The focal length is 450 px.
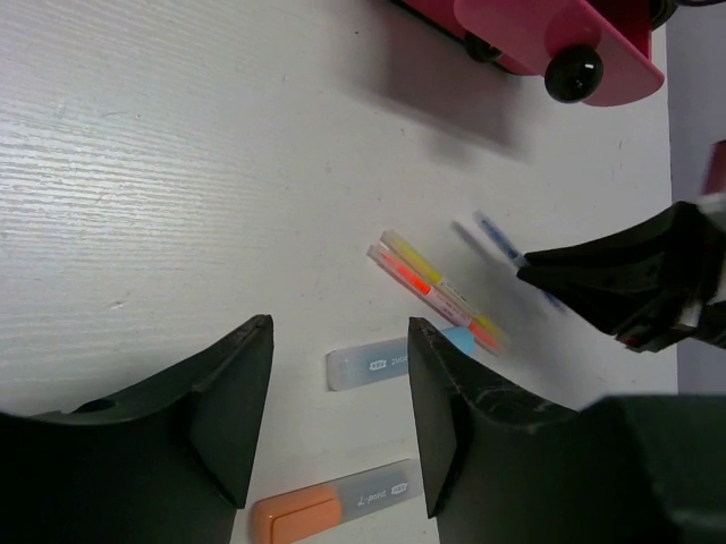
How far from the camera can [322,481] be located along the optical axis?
0.833ft

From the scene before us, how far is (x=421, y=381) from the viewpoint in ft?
0.374

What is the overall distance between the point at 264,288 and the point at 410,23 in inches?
8.45

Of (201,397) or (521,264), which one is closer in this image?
(201,397)

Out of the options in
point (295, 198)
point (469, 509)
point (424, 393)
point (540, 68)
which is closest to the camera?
point (469, 509)

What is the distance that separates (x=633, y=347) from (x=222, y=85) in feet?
1.003

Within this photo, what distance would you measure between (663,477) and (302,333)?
0.225 meters

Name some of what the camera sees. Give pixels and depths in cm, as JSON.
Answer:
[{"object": "blue tube", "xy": [374, 365], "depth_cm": 26.3}, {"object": "orange tube", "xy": [329, 508], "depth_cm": 23.7}]

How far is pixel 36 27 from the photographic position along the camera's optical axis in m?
0.178

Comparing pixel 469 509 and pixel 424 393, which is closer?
pixel 469 509

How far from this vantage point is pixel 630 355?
512 mm

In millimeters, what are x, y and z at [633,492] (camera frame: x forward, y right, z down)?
(33, 21, 16)

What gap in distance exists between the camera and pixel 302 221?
25.1 centimetres

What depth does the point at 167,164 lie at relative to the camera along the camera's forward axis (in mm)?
207

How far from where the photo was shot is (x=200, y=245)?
0.707 feet

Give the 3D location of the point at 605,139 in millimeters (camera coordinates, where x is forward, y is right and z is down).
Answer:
(490, 279, -152)

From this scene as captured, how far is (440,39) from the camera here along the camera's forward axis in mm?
327

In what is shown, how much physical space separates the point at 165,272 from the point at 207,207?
0.038 meters
